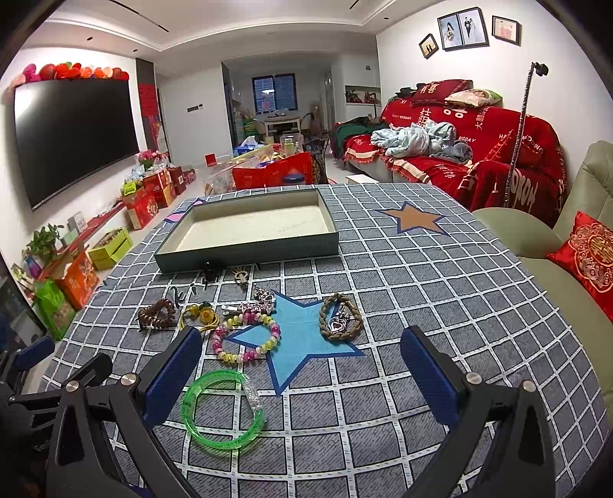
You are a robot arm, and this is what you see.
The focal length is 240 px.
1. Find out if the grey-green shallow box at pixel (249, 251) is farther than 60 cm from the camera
no
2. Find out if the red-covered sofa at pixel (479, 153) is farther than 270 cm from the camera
no
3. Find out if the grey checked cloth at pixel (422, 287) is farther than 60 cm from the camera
no
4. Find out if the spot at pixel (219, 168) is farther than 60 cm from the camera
yes
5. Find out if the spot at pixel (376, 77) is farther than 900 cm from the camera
no
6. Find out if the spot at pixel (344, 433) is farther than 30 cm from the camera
no
